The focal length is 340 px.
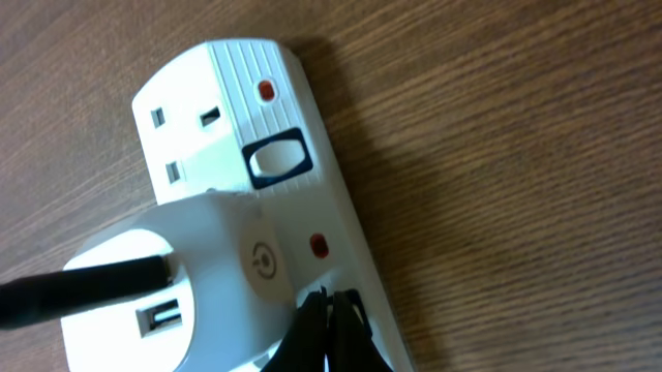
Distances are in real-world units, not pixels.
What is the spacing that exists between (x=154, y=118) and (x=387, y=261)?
101mm

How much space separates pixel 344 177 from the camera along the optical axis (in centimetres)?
12.2

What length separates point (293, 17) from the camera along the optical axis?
0.433 feet

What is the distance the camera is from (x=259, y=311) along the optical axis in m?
0.08

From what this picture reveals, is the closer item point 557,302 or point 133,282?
point 133,282

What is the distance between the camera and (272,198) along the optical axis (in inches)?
4.18

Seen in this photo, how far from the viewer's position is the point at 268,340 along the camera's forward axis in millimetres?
80

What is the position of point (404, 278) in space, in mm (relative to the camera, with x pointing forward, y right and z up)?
(113, 26, -31)

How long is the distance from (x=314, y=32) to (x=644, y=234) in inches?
4.76

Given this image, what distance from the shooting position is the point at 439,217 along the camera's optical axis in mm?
109

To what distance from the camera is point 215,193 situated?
8.6 cm

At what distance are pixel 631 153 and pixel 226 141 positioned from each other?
118 millimetres

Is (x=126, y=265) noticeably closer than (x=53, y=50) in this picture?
Yes

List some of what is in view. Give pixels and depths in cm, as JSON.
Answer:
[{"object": "rocker switch", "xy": [278, 160], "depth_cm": 10.8}, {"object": "white adapter", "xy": [197, 279], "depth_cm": 7.4}, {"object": "socket", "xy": [233, 84], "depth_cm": 11.4}]

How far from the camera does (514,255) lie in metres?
0.10

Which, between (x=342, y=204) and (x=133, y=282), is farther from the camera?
(x=342, y=204)

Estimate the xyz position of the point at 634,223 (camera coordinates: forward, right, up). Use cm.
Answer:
(8.9, 8.2, -1.0)
